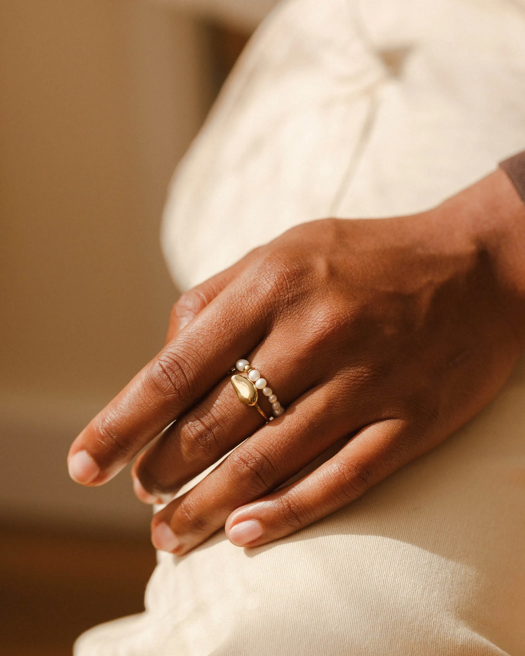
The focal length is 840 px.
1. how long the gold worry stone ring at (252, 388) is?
roughly 0.8 inches
